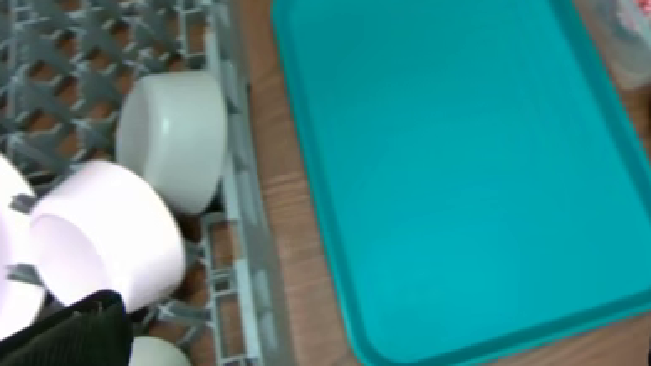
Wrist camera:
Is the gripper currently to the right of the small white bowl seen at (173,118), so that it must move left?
Yes.
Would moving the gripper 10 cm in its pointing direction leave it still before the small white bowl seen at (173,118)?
Yes.
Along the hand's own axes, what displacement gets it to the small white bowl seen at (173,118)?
15.7 cm to the left, 9.3 cm down and 28.4 cm forward.
